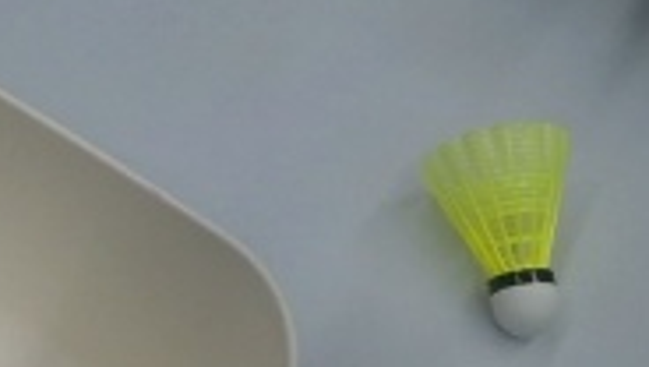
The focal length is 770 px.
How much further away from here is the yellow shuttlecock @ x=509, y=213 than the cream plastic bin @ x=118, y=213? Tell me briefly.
Just about 12.7 centimetres.
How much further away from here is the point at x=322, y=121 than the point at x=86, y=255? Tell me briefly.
Just about 17.9 centimetres.
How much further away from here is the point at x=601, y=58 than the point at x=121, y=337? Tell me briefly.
Just about 19.4 centimetres.
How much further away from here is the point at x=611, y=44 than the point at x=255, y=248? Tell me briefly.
Just about 9.6 centimetres.
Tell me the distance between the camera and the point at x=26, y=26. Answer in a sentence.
That's 43.1 centimetres.
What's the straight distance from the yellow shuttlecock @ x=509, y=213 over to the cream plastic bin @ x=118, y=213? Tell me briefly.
17.8 centimetres
